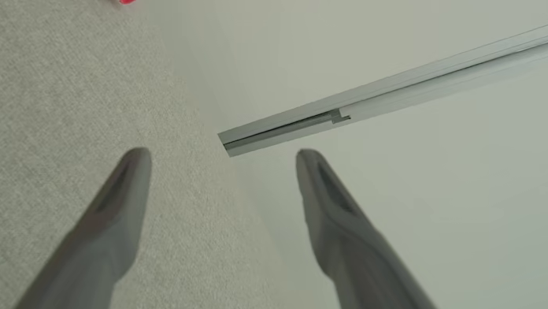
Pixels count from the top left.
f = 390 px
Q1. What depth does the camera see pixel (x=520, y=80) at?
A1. Approx. 70 centimeters

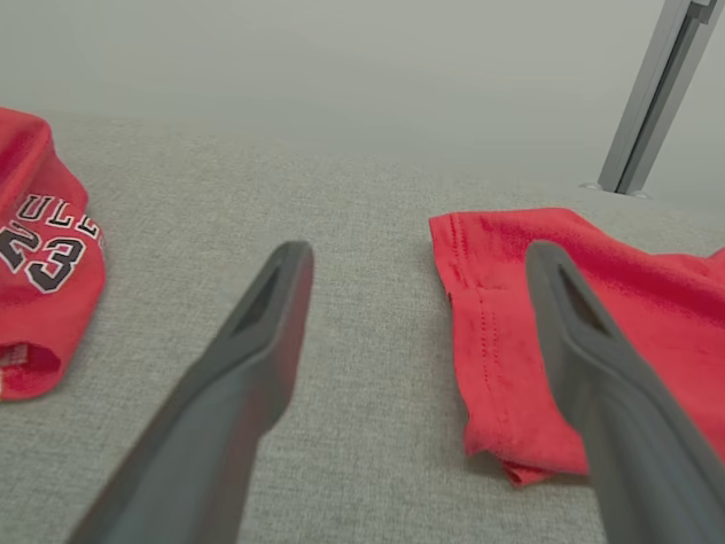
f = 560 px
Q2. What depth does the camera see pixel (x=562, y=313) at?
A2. Approx. 8 centimeters

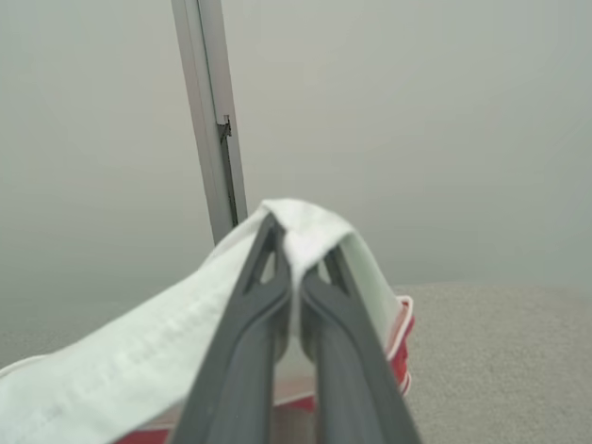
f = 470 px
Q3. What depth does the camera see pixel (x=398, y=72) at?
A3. Approx. 65 centimeters

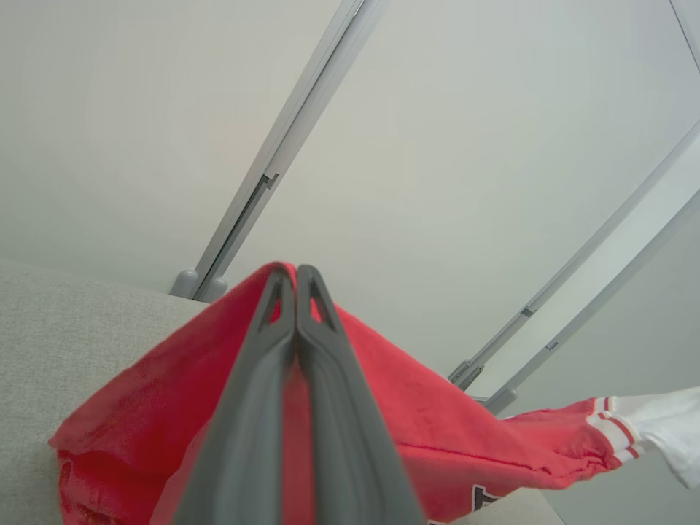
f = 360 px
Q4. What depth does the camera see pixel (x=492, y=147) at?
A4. Approx. 85 centimeters

